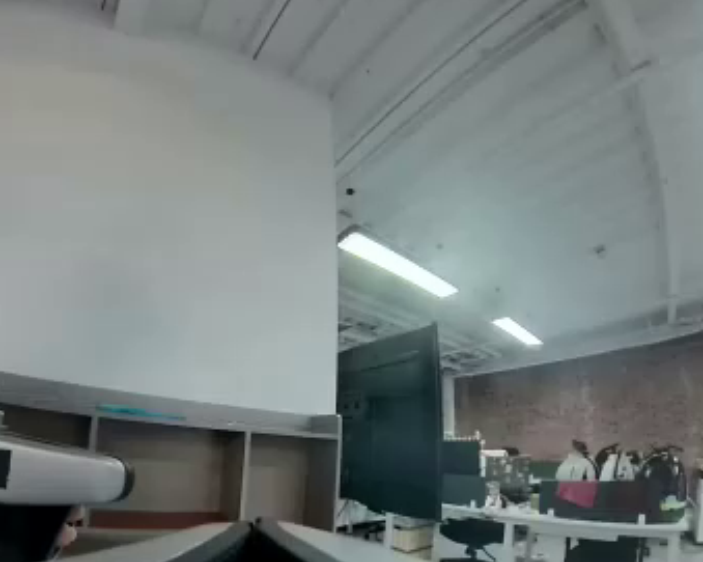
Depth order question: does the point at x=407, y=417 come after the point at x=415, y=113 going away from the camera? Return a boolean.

False

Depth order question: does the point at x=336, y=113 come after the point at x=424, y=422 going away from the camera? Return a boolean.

True

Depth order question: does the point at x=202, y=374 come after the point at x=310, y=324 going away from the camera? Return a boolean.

False

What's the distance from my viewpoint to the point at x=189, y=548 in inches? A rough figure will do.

2

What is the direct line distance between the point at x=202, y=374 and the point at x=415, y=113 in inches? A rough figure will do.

70

